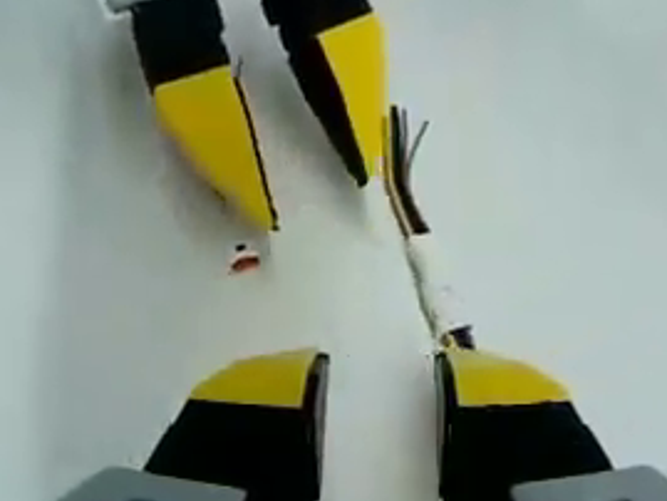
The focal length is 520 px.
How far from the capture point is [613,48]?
262 millimetres

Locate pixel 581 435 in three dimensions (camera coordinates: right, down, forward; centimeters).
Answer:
(4.0, 3.4, 7.8)

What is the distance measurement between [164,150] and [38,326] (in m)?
0.082

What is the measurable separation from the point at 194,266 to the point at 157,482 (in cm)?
10.0

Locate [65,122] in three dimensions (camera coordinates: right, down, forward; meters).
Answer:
(-0.110, -0.046, 0.190)

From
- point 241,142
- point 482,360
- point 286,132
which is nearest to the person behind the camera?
point 482,360

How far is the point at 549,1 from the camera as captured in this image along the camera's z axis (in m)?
0.283

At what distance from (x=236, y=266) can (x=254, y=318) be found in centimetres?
1.9

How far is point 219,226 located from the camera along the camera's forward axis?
17.4cm

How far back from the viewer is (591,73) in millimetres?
244

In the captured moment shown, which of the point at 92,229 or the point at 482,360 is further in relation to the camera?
the point at 92,229

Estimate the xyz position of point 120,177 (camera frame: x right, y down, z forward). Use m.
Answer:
(-0.078, -0.024, 0.180)

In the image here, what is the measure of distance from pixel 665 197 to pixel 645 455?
0.391 feet

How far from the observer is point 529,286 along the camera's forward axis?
0.172 meters

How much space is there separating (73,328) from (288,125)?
112 millimetres

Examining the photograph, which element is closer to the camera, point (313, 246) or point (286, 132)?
point (313, 246)

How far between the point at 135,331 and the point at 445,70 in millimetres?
176

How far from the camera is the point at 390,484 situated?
0.134m

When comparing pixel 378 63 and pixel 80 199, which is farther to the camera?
pixel 80 199

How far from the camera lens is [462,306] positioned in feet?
0.544

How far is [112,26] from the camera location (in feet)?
0.744

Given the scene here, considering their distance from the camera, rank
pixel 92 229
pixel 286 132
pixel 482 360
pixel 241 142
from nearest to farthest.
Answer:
pixel 482 360, pixel 241 142, pixel 92 229, pixel 286 132

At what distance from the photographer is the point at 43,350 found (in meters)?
0.142
